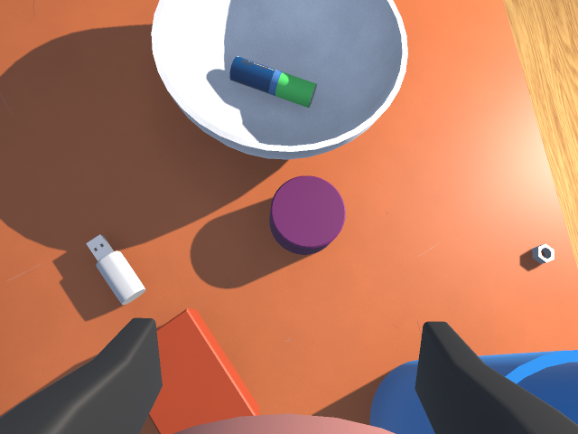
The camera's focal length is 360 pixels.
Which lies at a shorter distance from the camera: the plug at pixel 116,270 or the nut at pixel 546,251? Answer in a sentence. When the plug at pixel 116,270 and the nut at pixel 546,251 are compared by distance to the camera, the closer is the plug.
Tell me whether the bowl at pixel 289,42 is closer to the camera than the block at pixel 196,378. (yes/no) No.
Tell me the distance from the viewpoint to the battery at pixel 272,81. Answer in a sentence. Seen from the camera, the battery at pixel 272,81 lies at a depth of 8.2in.
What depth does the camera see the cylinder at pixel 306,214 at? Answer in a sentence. The camera is separated from the cylinder at pixel 306,214 by 7.3in.
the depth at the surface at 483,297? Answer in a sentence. Measured from the camera, the surface at 483,297 is 8.0in away.
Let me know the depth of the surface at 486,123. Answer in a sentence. From the viewpoint of this photo, the surface at 486,123 is 9.2in away.
